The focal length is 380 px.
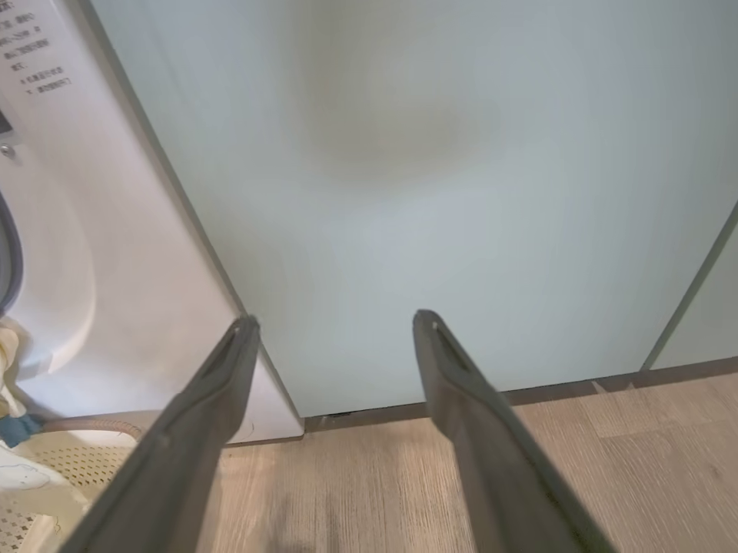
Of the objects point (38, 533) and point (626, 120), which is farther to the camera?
point (38, 533)

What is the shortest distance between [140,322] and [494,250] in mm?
321

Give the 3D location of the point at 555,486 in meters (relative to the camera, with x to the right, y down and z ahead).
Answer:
(0.031, 0.035, 0.064)

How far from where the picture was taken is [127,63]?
19.3cm

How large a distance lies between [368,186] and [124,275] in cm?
21.2

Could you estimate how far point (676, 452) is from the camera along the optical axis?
476 millimetres

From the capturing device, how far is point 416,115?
23.5 cm

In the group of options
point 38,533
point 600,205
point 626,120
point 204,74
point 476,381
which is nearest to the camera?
point 476,381

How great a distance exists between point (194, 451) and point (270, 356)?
338 millimetres

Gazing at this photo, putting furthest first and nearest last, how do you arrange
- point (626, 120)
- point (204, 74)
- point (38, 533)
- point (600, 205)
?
1. point (38, 533)
2. point (600, 205)
3. point (626, 120)
4. point (204, 74)

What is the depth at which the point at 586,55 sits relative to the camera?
0.735 feet

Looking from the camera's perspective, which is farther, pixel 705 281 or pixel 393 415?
pixel 393 415

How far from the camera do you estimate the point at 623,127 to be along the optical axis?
0.845ft

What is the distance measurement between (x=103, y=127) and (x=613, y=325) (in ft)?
1.56

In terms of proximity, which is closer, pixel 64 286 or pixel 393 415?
pixel 64 286

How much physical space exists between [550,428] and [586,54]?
0.46 meters

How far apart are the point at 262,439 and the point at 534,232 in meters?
0.44

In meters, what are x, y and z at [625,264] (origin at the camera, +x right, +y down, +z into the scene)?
(0.224, -0.010, 0.346)

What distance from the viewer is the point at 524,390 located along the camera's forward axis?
0.48 meters

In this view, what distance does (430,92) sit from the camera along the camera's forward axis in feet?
0.74

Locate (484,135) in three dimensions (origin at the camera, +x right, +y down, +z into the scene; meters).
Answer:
(0.074, -0.091, 0.249)

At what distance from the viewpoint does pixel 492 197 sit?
28.1cm

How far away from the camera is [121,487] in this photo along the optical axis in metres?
0.06
